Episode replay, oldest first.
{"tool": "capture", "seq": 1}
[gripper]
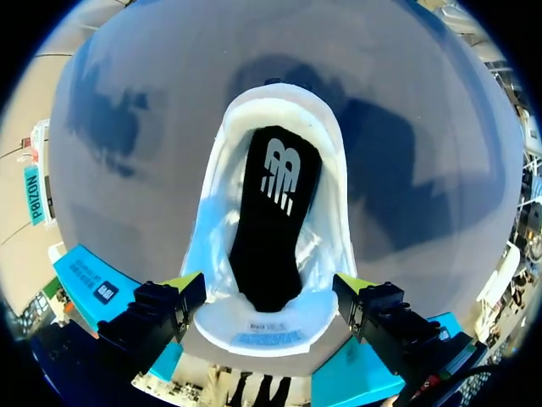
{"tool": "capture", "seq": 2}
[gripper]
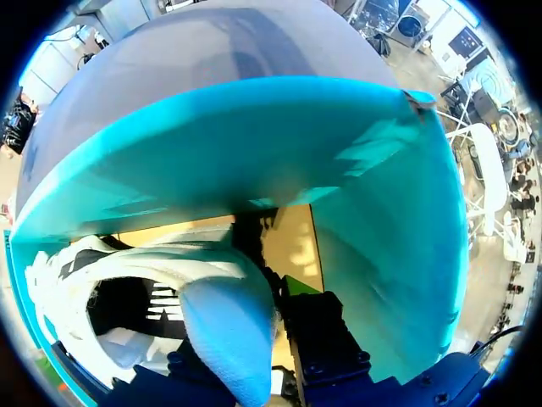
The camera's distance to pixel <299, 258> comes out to sixteen centimetres.
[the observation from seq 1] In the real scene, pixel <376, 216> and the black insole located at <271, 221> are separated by thirteen centimetres, point to point.
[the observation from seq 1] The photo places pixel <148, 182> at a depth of twenty centimetres.
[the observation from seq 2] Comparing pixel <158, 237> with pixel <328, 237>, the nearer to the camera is pixel <328, 237>.
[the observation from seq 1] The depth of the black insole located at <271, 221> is fifteen centimetres.
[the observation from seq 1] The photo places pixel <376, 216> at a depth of eighteen centimetres.
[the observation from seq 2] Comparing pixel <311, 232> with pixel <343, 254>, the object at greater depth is pixel <311, 232>.
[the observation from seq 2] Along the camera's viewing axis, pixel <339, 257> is eleven centimetres out.
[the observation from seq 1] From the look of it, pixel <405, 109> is fourteen centimetres from the camera.
